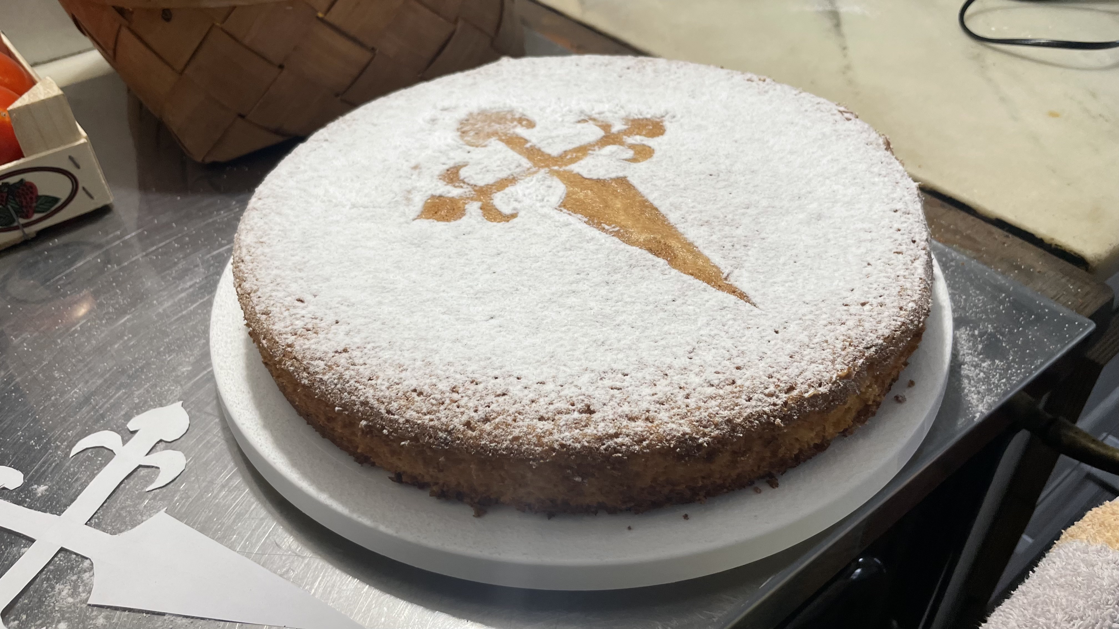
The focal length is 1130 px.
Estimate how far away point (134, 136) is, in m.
0.70
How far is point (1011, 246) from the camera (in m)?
0.57
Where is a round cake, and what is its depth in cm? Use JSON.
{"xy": [585, 280], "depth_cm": 47.5}
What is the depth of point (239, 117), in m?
0.64
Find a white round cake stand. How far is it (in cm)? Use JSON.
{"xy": [569, 536], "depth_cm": 41.5}
